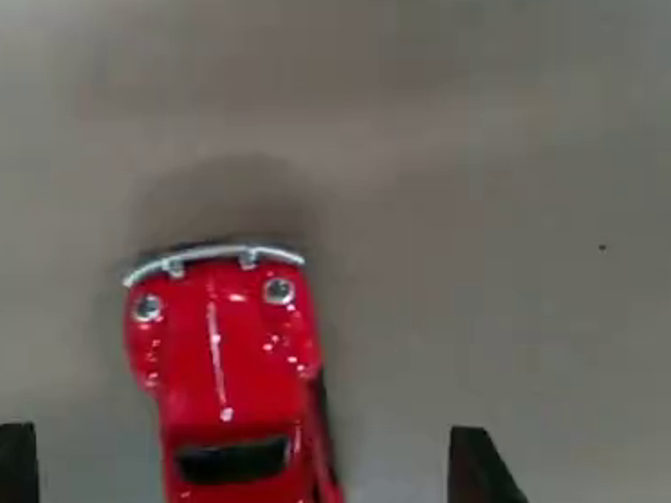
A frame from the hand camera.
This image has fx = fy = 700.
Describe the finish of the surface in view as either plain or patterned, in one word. Plain
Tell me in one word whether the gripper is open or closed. Open
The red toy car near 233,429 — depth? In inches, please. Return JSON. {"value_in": 6.2}
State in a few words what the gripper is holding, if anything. Nothing at all
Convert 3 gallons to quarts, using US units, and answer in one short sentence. Three US gallons is 12 quarts.
